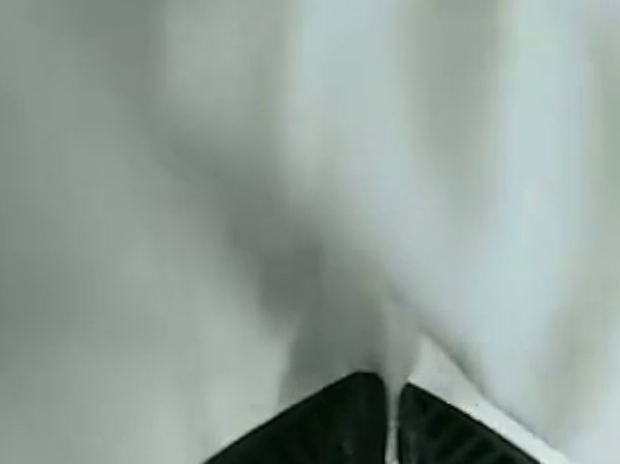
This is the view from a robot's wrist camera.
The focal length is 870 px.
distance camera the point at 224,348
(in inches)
roughly 5.1 inches
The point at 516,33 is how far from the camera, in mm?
roughly 111 millimetres
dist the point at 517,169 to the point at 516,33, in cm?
roughly 1.8 centimetres
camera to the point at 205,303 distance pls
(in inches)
roughly 5.0 inches
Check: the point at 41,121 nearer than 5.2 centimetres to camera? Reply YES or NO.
NO
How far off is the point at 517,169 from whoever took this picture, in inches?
roughly 4.7 inches
